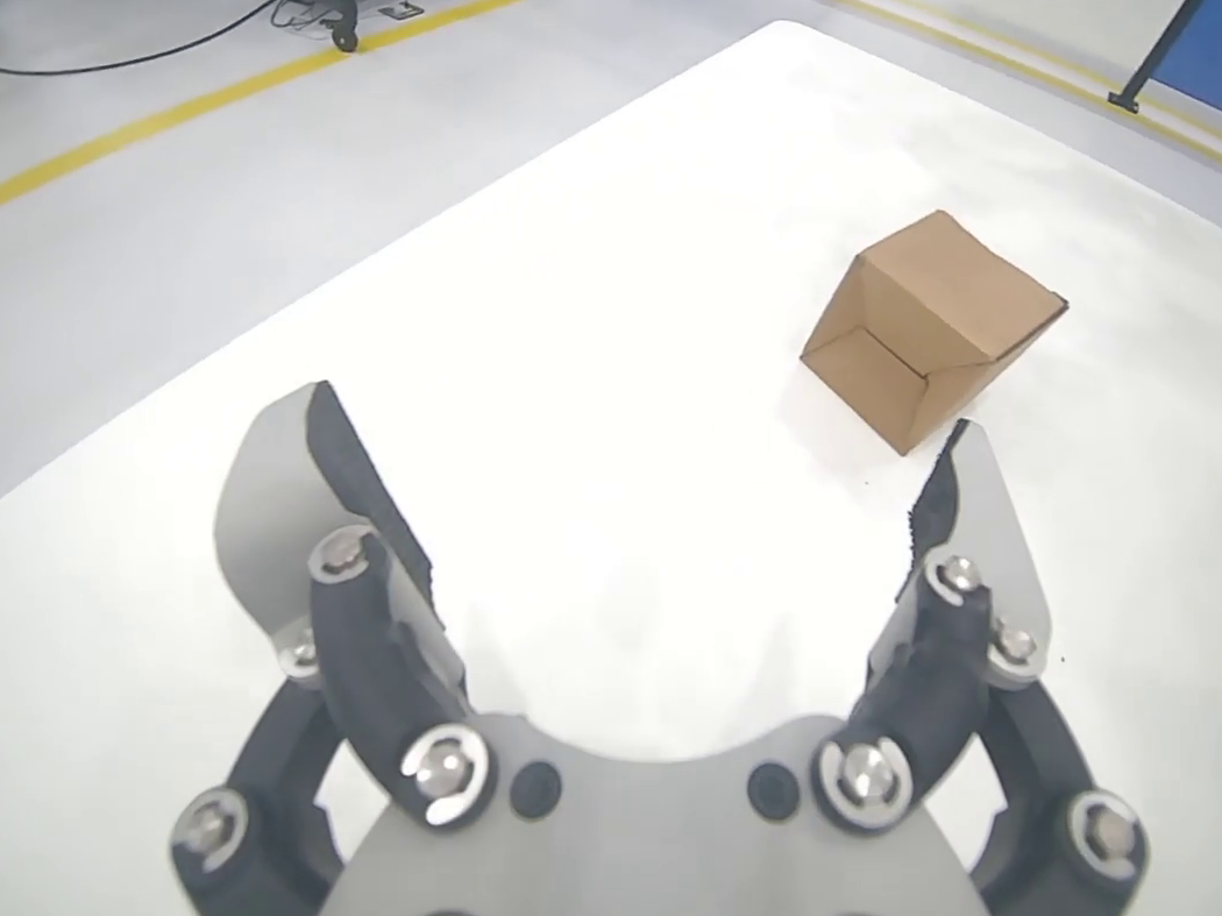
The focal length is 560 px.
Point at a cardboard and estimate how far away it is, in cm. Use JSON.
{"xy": [925, 318], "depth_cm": 25.6}
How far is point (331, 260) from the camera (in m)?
1.148
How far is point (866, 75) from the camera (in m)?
0.599
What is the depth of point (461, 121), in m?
1.527
